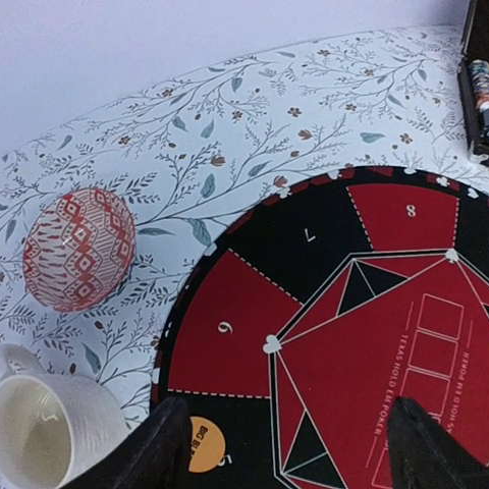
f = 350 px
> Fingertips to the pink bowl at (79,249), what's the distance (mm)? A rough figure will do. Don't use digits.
Two hundred ninety-nine millimetres.
